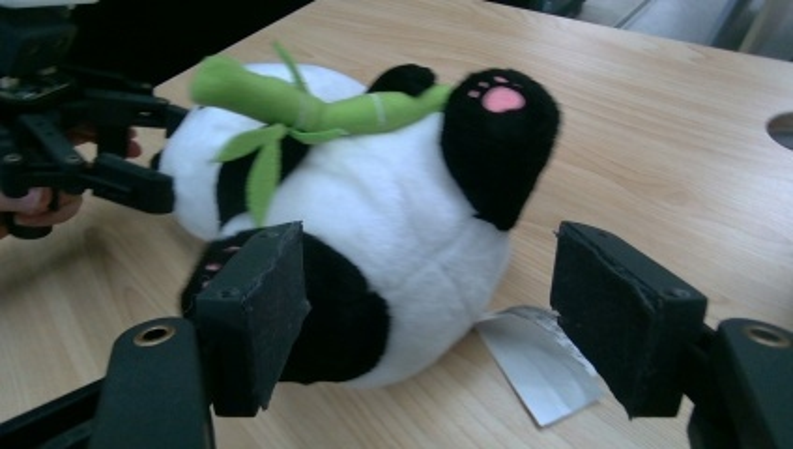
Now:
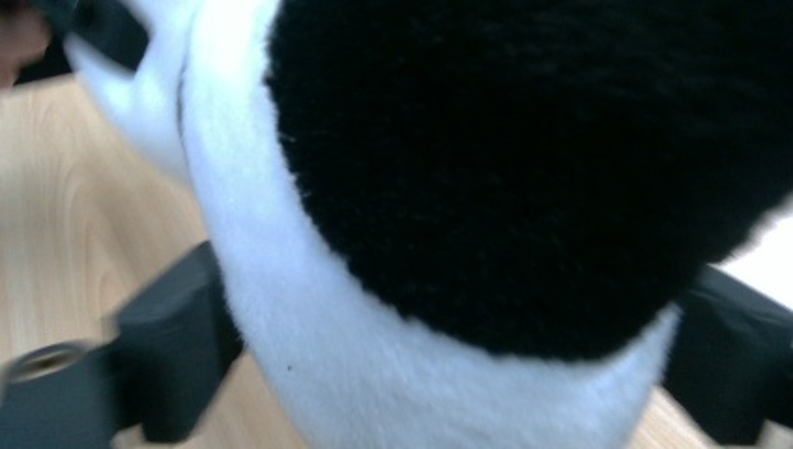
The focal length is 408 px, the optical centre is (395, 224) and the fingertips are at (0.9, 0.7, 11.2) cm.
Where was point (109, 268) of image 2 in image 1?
[128, 282]
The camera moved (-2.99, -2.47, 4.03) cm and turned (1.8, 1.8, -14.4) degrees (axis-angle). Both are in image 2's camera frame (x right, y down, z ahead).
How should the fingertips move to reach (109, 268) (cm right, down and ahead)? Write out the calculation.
Same point in image 1: (128, 282)
Lens distortion: small
Without the rotation = (128, 282) rotated by (-1.8, -1.8, 14.4) degrees = (101, 225)
Disparity in y = 225 - 268 = -43 px
Pixels from centre = 225 - 224 = 1 px
Depth = (focal length · move down - pixels from centre · move ahead) / disparity = (408 · (-2.47) - 1 · 4.03) / (-43) = (-1007.76 - 4.03) / (-43) = -1011.79 / (-43) = 23.5 cm
Right of the camera ≈ -16.7 cm
Down from the camera ≈ 2.6 cm
From the fingertips = (right, down, depth) - fingertips = (-16.7, 2.6, 23.5) - (0.9, 0.7, 11.2) = (-17.6, 1.9, 12.3) cm
Is that point where the fingertips would close? no
